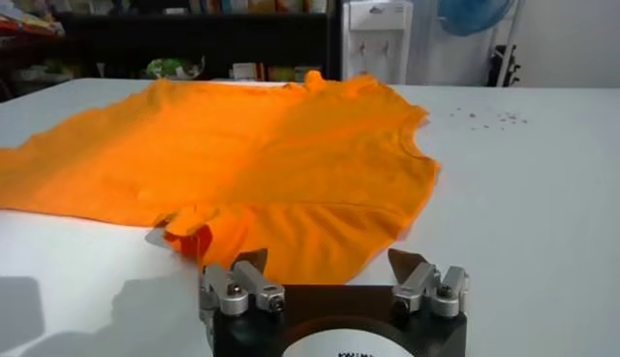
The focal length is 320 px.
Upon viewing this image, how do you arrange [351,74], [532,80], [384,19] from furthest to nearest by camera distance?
[532,80]
[351,74]
[384,19]

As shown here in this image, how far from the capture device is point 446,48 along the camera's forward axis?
171.6 cm

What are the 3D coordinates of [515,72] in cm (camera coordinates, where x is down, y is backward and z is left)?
(-58.8, -172.3, -110.8)

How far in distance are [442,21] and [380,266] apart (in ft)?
4.844

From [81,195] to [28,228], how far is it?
5.4cm

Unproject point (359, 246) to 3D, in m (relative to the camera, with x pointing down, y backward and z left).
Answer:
(0.054, -0.258, -0.038)

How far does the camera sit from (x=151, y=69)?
183.1 centimetres

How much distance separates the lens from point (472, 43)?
5.511 feet

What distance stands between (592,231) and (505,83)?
164.5 cm

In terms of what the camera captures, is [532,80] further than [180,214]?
Yes

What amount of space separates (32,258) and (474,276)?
0.351 meters

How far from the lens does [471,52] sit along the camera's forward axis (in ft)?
5.585

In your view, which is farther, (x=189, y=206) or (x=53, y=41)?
(x=53, y=41)

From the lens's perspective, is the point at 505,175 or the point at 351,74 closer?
the point at 505,175

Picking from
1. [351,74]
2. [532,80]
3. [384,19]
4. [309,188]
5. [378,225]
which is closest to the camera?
[378,225]

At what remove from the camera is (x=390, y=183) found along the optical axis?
0.331 meters

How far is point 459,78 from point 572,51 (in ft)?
1.765

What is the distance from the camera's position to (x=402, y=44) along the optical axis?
1415 mm

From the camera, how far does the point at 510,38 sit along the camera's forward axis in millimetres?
1352

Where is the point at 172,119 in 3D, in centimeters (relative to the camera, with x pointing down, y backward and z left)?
(-9.6, -50.8, 22.6)

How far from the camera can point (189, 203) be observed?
0.316 m

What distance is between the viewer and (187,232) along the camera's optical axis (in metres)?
0.260

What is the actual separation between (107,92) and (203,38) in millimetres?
1448
